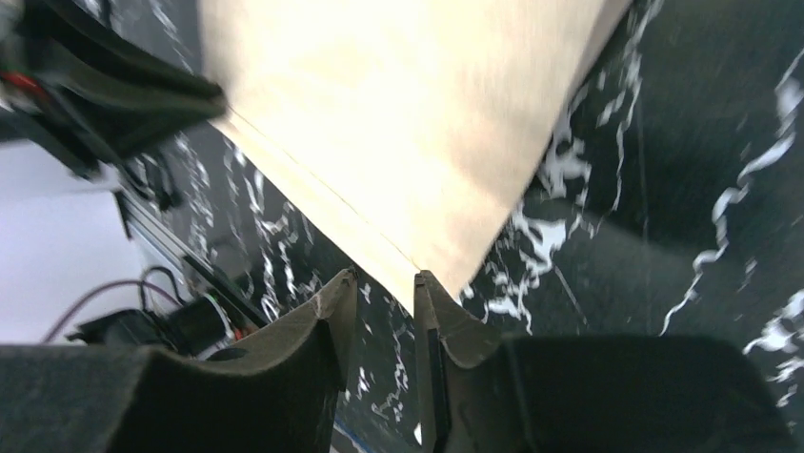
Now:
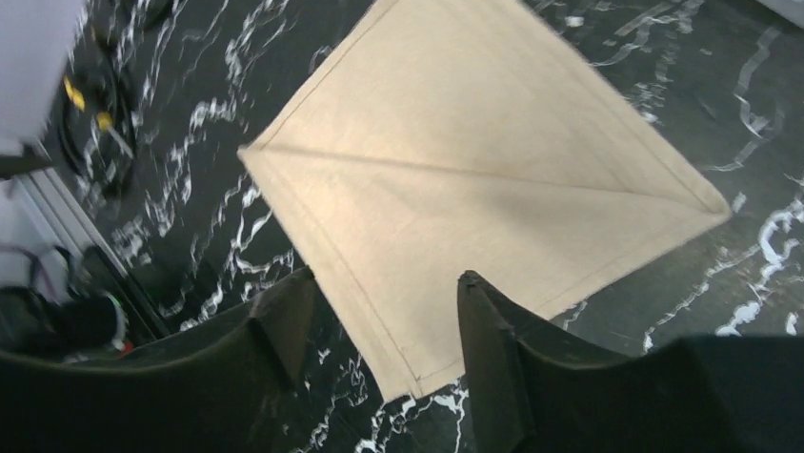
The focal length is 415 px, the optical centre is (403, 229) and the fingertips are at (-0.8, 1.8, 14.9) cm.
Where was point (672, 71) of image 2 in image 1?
out of view
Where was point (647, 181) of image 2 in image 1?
out of view
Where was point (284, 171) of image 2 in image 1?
[238, 109]
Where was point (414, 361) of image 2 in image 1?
[427, 266]
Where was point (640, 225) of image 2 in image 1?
out of view
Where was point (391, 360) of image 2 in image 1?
[409, 275]
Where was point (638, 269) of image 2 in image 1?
out of view
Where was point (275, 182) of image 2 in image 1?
[238, 125]
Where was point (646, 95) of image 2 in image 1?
out of view
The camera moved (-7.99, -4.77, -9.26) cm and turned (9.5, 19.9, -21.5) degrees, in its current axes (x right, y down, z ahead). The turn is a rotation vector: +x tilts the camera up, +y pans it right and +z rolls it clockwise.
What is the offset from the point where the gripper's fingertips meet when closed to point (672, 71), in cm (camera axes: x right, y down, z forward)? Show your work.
Same point in image 1: out of view, so can't triangulate
Depth by eye ≈ 23.5 cm
Right of the camera ≈ 15.4 cm
Down from the camera ≈ -9.1 cm
From the fingertips = (right, down, depth) - fingertips = (15.4, -9.1, 23.5) - (-0.8, 1.8, 14.9) = (16.2, -10.9, 8.6) cm
Would the fingertips close on that exact spot? no
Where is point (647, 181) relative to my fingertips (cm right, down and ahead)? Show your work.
Same point in image 1: out of view, so can't triangulate
Depth by eye ≈ 24.3 cm
Right of the camera = (x - centre x) · depth / focal length = (647 - 403) · 24.3 / 415 = 14.3 cm
Down from the camera = (y - centre y) · depth / focal length = (181 - 229) · 24.3 / 415 = -2.8 cm
From the fingertips = (right, down, depth) - fingertips = (14.3, -2.8, 24.3) - (-0.8, 1.8, 14.9) = (15.1, -4.6, 9.4) cm
Would the fingertips close on that exact spot? no
